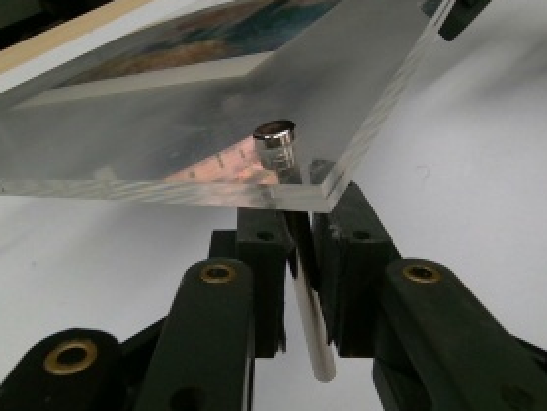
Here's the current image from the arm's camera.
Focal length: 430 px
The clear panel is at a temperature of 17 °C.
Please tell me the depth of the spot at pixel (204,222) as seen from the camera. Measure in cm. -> 22.7
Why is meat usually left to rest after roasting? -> Resting helps the meat hold on to its juices when it is cut.
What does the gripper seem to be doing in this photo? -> It seems to be gripping or lining up with a shiny metal post at the corner of a clear panel.
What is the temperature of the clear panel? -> The clear panel is at 17 °C.
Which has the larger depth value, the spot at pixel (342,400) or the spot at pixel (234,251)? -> spot at pixel (342,400)
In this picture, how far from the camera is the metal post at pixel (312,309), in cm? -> 9.9
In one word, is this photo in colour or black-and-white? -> Colour
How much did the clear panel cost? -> Can't tell from the photo.
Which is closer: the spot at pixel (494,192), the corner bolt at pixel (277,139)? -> corner bolt at pixel (277,139)
